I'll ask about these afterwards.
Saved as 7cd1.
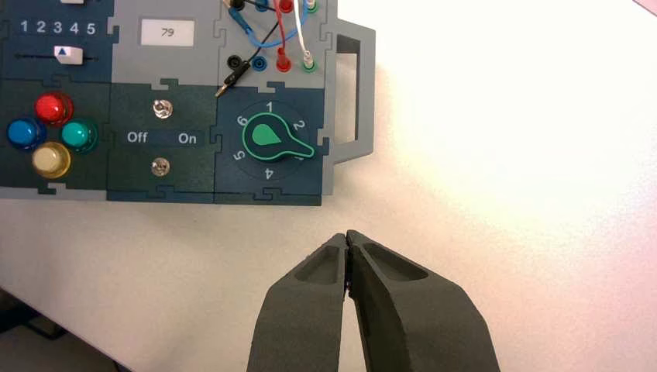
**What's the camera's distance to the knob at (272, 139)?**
286 mm

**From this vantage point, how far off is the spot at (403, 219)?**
397 mm

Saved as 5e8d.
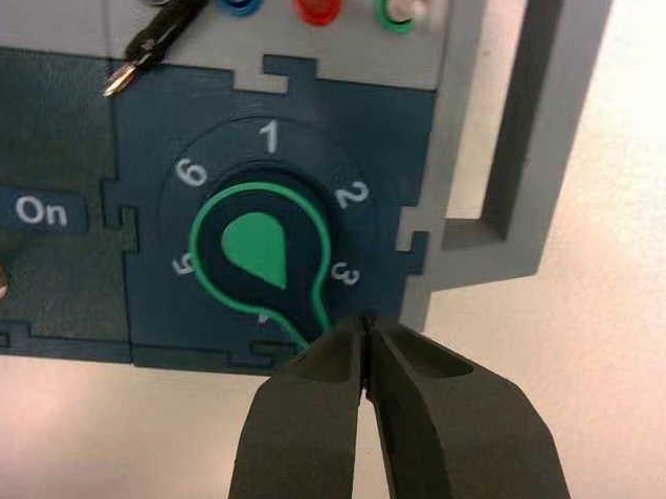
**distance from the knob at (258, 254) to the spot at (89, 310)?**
76 mm

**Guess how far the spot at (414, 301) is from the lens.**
163 mm

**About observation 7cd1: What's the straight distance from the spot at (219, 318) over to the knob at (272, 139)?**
237 mm

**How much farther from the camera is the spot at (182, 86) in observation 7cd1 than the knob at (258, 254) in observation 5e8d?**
173 mm

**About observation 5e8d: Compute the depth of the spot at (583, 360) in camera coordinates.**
278 mm

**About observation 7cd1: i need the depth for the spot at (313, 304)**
76 mm

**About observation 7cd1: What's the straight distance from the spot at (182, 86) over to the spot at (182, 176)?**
84 mm

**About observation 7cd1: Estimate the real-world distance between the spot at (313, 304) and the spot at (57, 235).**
443 mm

